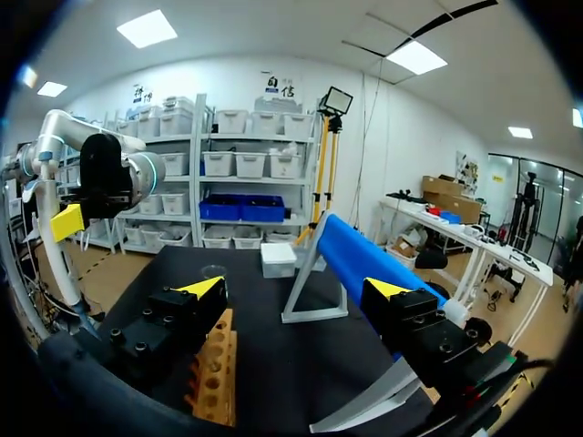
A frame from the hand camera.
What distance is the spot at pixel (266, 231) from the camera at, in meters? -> Around 2.313m.
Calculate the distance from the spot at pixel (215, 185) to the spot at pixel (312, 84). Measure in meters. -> About 1.823m.
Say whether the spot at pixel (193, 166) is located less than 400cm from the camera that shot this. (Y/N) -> Y.
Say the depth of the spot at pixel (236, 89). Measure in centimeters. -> Depth: 196.4cm.
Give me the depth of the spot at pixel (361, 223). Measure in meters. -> Roughly 2.725m from the viewpoint.
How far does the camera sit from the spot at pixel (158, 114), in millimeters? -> 1463mm from the camera.
